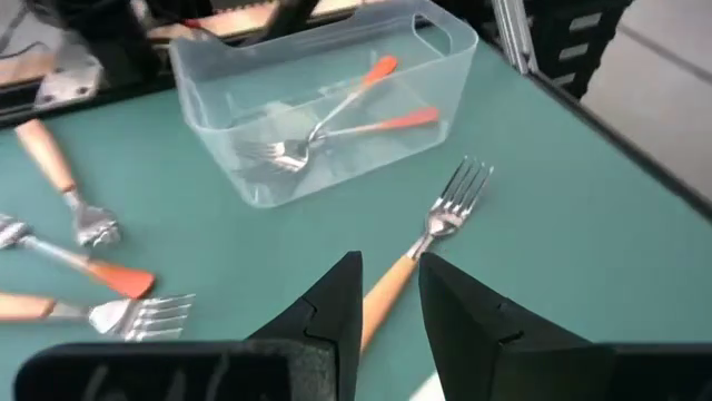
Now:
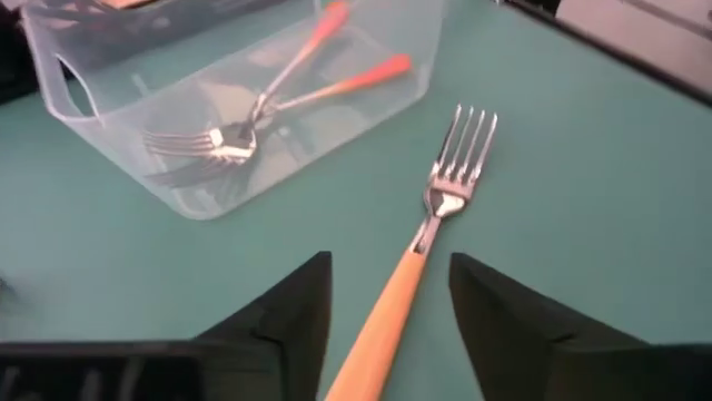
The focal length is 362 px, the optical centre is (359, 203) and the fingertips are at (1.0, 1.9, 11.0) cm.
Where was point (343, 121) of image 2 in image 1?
[377, 152]
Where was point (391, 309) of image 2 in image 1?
[382, 295]
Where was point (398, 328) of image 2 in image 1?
[385, 310]
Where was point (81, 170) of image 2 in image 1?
[181, 157]
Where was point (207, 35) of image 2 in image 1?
[284, 67]
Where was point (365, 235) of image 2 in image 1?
[377, 239]
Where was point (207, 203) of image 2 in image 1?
[266, 196]
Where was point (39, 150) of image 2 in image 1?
[154, 137]
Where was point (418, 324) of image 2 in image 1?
[403, 311]
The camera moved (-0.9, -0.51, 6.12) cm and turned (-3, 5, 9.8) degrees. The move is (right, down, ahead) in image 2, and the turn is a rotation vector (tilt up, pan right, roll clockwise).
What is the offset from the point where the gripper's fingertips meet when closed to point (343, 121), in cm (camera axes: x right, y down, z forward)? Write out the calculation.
Same point in image 1: (377, 152)
Lens distortion: small
Without the rotation = (377, 152) rotated by (3, -5, -9.8) degrees = (335, 133)
Disparity in y = 133 − 121 = 12 px
Pixels from centre = 133 − 203 = -70 px
Depth = (focal length × move down − pixels from centre × move ahead) / disparity = (362 × (-0.51) − (-70) × 6.12) / 12 = (-184.62 − (-428.4)) / 12 = 243.78 / 12 = 20.3 cm
Right of the camera = (x − centre x) × depth / focal length = (343 − 359) × 20.3 / 362 = -0.9 cm
Down from the camera = (y − centre y) × depth / focal length = (121 − 203) × 20.3 / 362 = -4.6 cm
From the fingertips = (right, down, depth) − fingertips = (-0.9, -4.6, 20.3) − (1.0, 1.9, 11.0) = (-1.9, -6.5, 9.3) cm
Is that point where the fingertips would close? no
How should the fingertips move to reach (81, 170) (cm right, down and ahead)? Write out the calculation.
Same point in image 1: (181, 157)
Lens distortion: small
Without the rotation = (181, 157) rotated by (3, -5, -9.8) degrees = (131, 171)
Disparity in x = 131 − 81 = 50 px
Pixels from centre = 131 − 359 = -228 px
Depth = (focal length × move right − pixels from centre × move ahead) / disparity = (362 × (-0.9) − (-228) × 6.12) / 50 = (-325.8 − (-1395.36)) / 50 = 1069.56 / 50 = 21.4 cm
Right of the camera ≈ -16.7 cm
Down from the camera ≈ -2.0 cm
From the fingertips = (right, down, depth) − fingertips = (-16.7, -2.0, 21.4) − (1.0, 1.9, 11.0) = (-17.7, -3.9, 10.4) cm
Is that point where the fingertips would close? no
